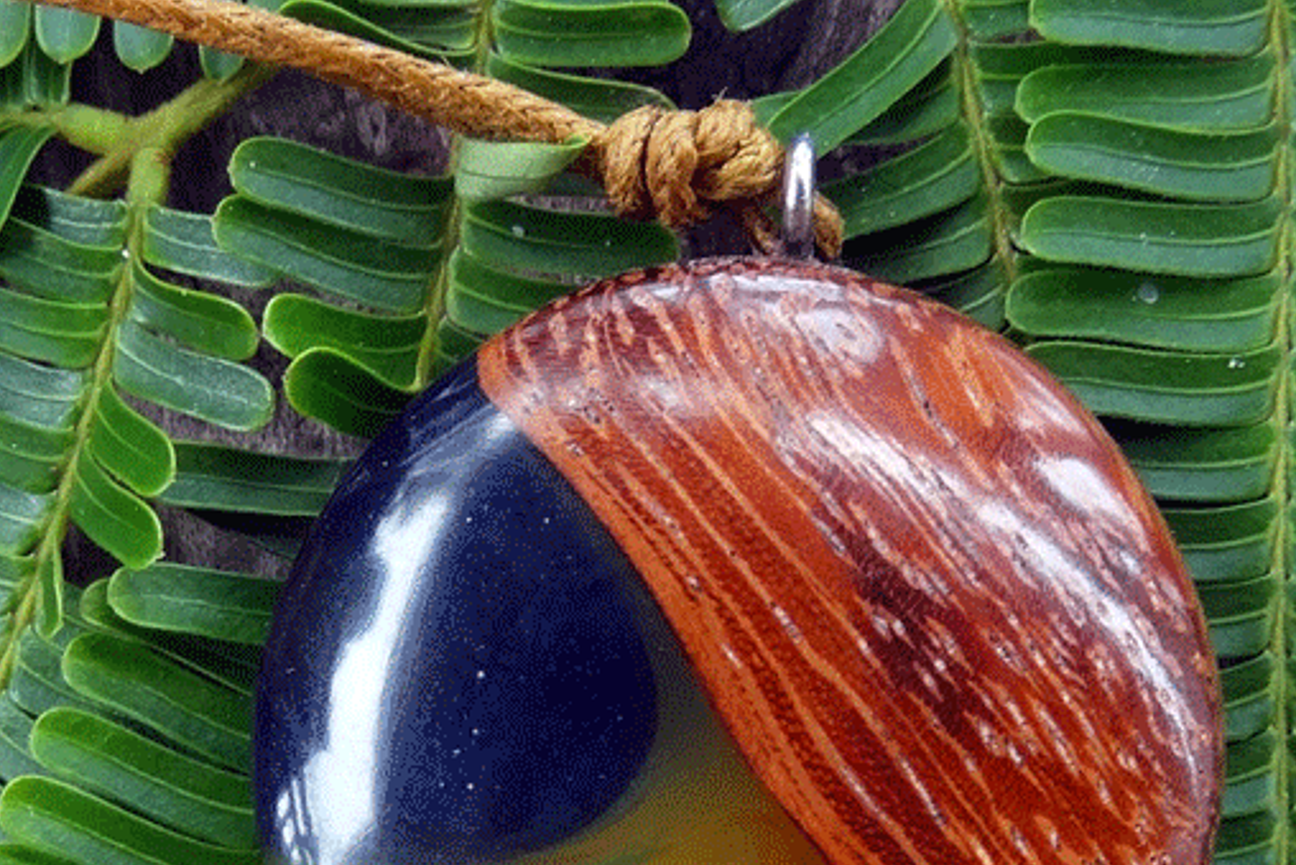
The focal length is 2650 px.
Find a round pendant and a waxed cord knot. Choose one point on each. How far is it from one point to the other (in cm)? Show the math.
Round pendant: pixel (738, 736), depth ≈ 10.6 cm
Waxed cord knot: pixel (700, 169), depth ≈ 11.4 cm
Gap across the image ≈ 2.4 cm
Depth gap = 11.4 - 10.6 = 0.8 cm
Total distance = √(gap across the image² + depth gap²) = √(2.4² + 0.8²) = 2.5 cm
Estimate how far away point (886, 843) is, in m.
0.107
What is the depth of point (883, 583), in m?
0.107
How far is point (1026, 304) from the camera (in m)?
0.115
